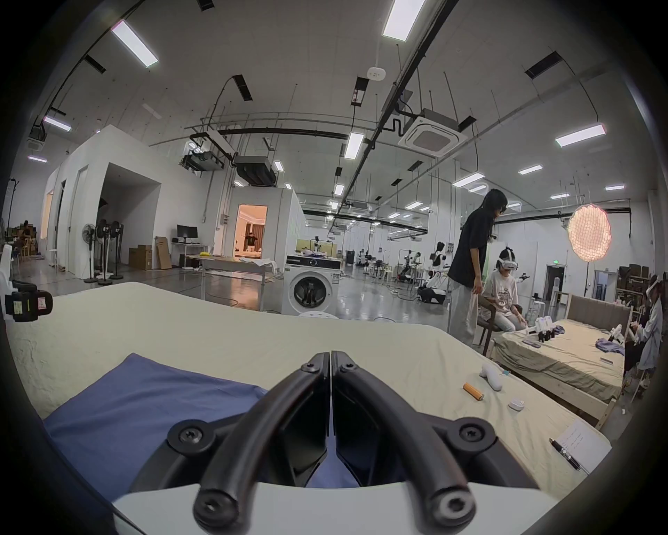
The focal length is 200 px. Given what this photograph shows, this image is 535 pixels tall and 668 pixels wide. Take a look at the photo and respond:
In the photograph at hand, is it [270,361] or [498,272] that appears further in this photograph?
[498,272]

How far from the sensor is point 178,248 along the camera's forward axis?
474.1cm

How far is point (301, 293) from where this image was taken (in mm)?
2210

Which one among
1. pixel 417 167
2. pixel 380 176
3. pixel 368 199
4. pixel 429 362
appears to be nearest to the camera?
pixel 429 362

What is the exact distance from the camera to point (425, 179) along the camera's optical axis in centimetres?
720.3

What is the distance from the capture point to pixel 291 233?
23.727 ft

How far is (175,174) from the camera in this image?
4033 mm

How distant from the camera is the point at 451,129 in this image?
2418 millimetres

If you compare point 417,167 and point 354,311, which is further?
point 417,167

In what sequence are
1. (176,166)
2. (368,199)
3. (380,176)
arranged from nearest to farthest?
(176,166), (380,176), (368,199)

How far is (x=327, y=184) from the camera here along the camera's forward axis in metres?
8.85

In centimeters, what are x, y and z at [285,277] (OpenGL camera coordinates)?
(-50.7, -10.0, -201.7)

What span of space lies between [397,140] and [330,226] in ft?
14.18

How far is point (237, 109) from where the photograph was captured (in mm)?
4465

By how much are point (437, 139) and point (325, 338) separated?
3827mm

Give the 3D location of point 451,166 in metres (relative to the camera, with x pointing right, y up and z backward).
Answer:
(4.564, 3.974, -6.186)

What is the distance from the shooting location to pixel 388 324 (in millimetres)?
997

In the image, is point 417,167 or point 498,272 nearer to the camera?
point 498,272

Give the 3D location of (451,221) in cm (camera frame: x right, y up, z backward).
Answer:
(428.6, 172.1, -633.7)

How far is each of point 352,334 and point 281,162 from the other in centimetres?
932.1

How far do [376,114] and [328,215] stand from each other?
4.43 metres

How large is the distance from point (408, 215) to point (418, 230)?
39.33 inches

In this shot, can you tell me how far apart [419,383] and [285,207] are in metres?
6.95
